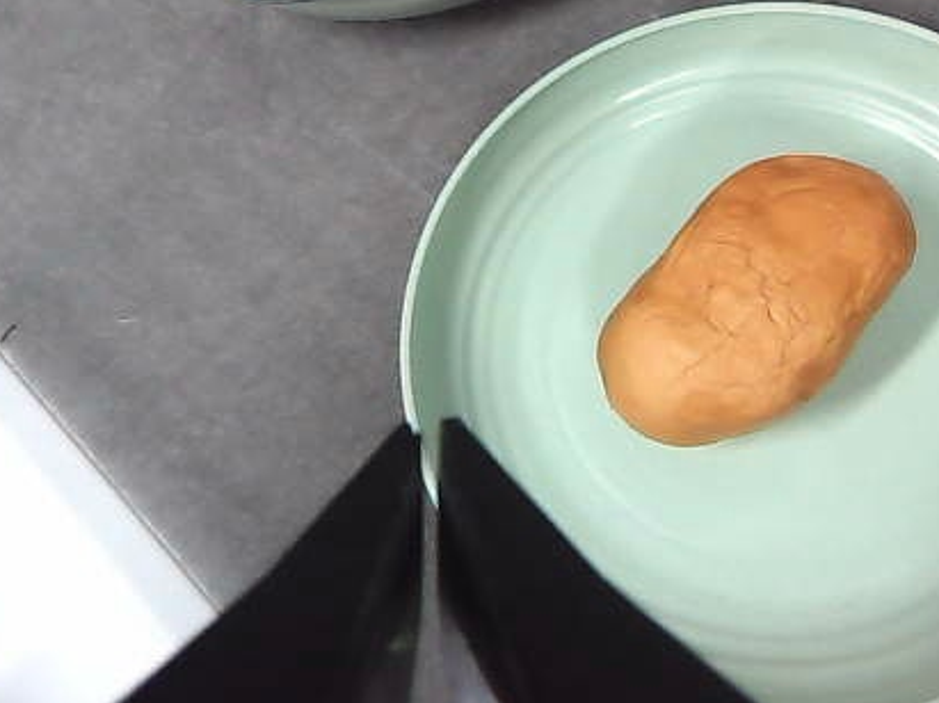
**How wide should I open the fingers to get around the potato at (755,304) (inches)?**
2.0

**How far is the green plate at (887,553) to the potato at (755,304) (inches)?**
3.2

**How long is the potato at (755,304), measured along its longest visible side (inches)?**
3.5

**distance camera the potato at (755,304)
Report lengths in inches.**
10.0

